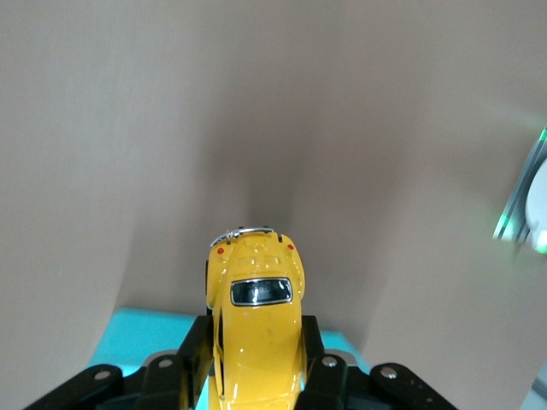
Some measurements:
In terms of depth, which comes first from the camera: the point at column 48, row 396 or the point at column 314, row 208? the point at column 48, row 396
From this vantage point, how far off is the point at column 445, row 306 in cm? about 51.3 cm
Between the point at column 26, row 225 and the point at column 421, row 118, how much farther out is the latter in cm? about 9.0 cm
